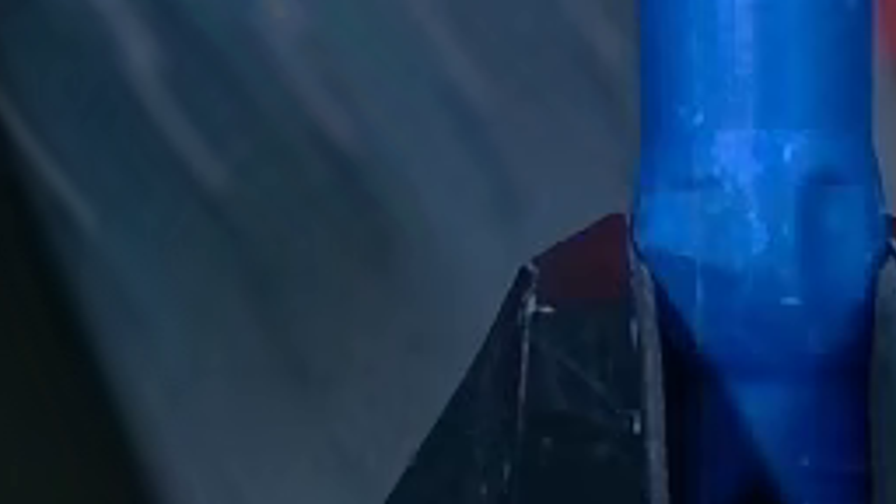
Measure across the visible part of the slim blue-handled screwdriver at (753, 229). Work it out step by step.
Actual size ≈ 1.7 cm
Opposite edges: (636, 225), (884, 234)
Size in the image = √((884 - 636)² + (234 - 225)²) = 248 px
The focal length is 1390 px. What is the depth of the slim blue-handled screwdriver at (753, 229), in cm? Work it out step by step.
Depth = focal length · actual size / size in the image = 1390 · 1.7 / 248 = 9.5 cm
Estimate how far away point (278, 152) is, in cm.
24.2
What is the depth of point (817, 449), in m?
0.09
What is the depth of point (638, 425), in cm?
7.4
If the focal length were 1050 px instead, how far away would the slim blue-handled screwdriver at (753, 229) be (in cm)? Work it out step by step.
Depth = focal length · actual size / size in the image = 1050 · 1.7 / 248 = 7.2 cm
